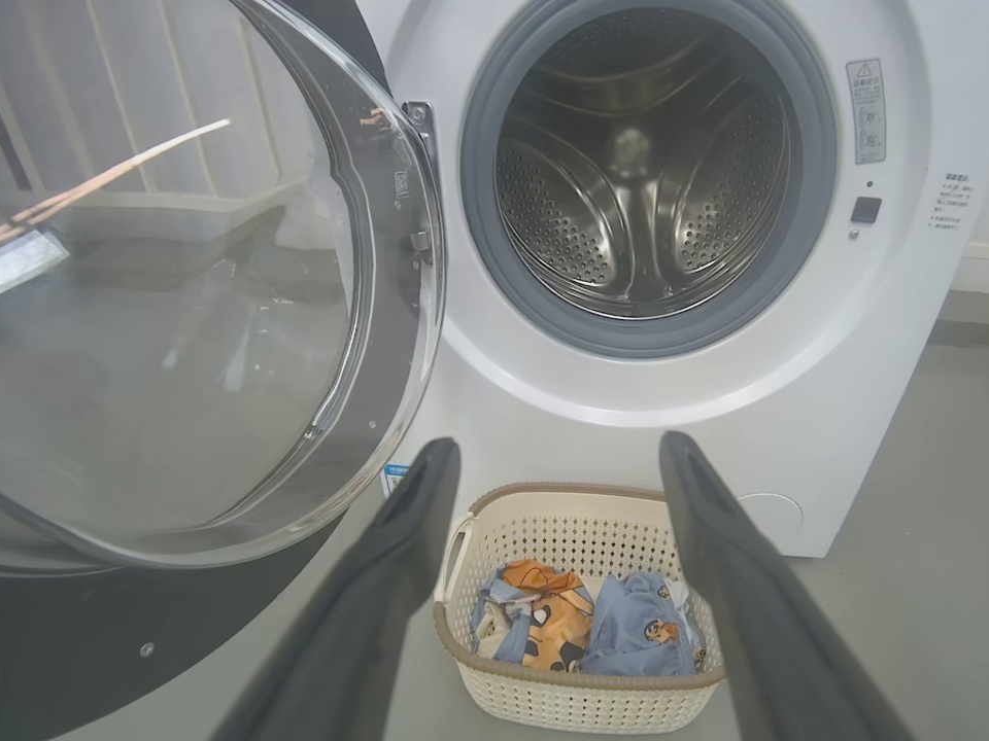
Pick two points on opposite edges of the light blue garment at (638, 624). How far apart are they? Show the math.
Real span ≈ 10.0 cm
Edge pixels: (593, 624), (688, 624)
Span in pixels = 688 − 593 = 95 px
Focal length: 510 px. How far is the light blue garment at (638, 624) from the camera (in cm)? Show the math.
Depth = focal length × real span / span in pixels = 510 × 10.0 / 95 = 53.7 cm
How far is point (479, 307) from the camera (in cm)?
51.9
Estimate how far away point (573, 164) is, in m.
0.482
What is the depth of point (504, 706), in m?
0.449
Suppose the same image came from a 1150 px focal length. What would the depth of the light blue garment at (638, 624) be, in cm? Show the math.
Depth = focal length × real span / span in pixels = 1150 × 10.0 / 95 = 121.1 cm
